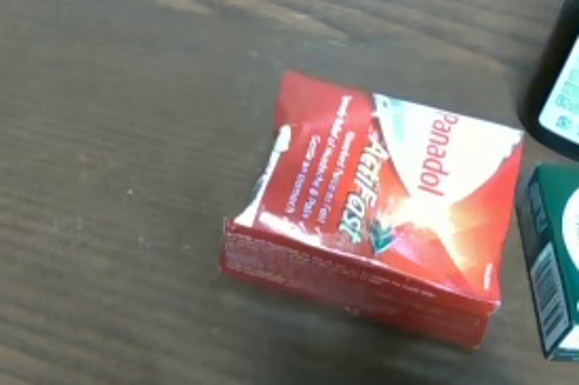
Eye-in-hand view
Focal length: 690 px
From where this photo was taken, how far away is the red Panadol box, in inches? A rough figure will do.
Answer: approximately 8 inches
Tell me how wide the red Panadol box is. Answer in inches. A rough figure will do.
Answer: approximately 3 inches
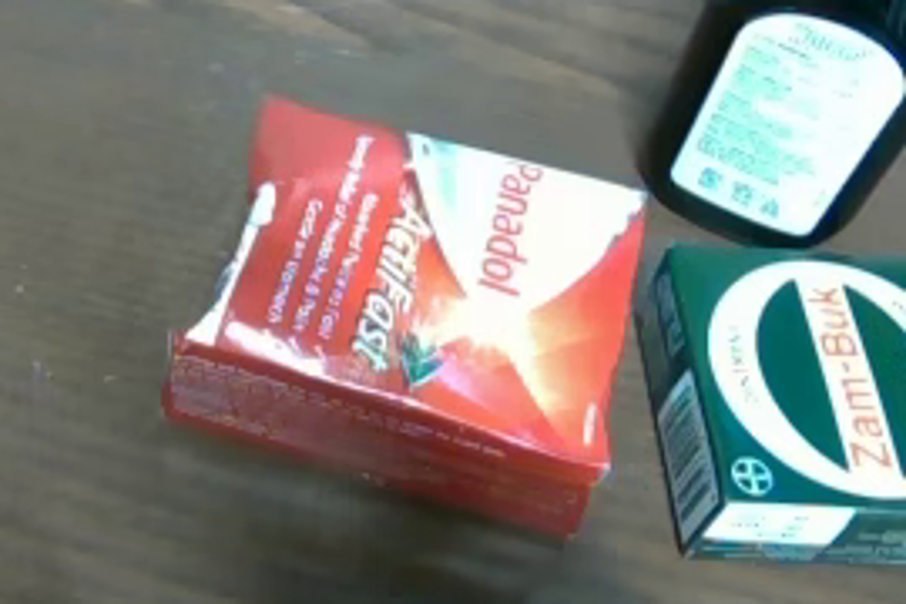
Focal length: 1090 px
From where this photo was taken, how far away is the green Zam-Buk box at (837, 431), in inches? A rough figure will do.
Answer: approximately 8 inches
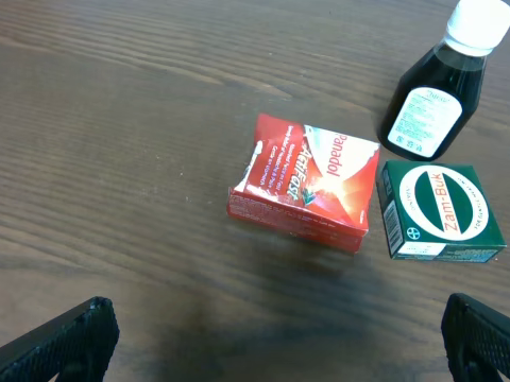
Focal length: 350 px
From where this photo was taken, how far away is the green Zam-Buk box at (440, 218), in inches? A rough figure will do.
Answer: approximately 8 inches
